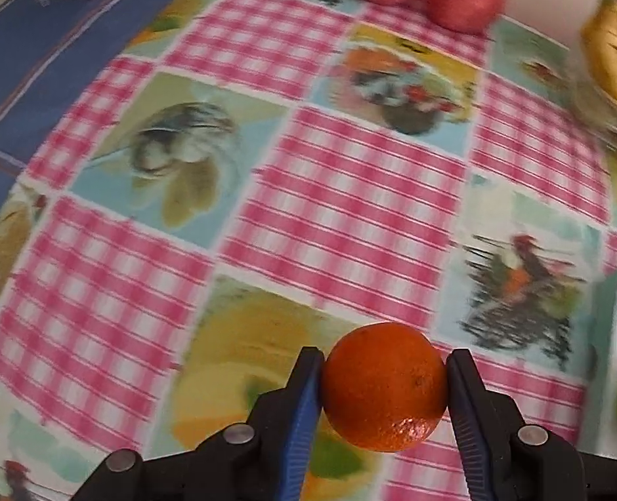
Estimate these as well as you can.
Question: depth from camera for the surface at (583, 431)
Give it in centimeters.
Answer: About 17.7 centimeters from the camera.

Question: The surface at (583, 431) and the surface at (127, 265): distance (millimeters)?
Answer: approx 279 millimeters

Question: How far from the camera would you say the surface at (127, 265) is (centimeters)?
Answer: Close to 21.1 centimeters.

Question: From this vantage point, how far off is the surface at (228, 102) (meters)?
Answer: Close to 0.260 meters.

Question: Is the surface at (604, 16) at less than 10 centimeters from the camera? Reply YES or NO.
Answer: NO

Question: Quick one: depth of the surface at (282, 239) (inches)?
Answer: Its depth is about 8.8 inches.

